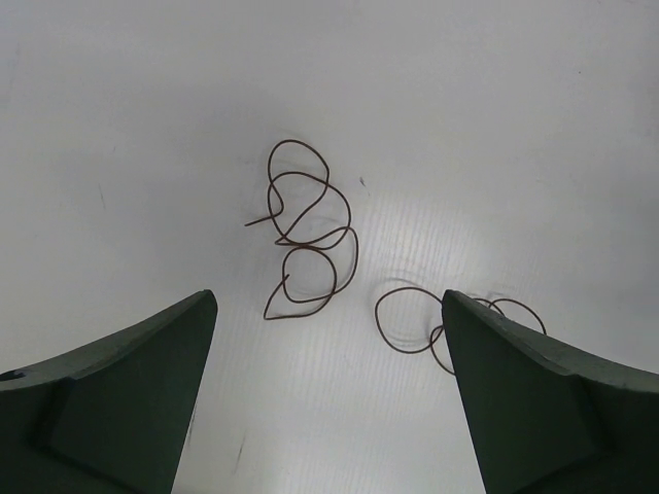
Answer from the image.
What is the distance between the camera and pixel (459, 307)? roughly 0.128 m
What is the distance between the camera and pixel (479, 291)? roughly 0.311 m
What's the range from the camera to pixel (560, 106)? roughly 0.291 m
what depth is pixel (292, 333) at roughly 0.309 m
Find the depth of pixel (514, 79). roughly 0.287 m
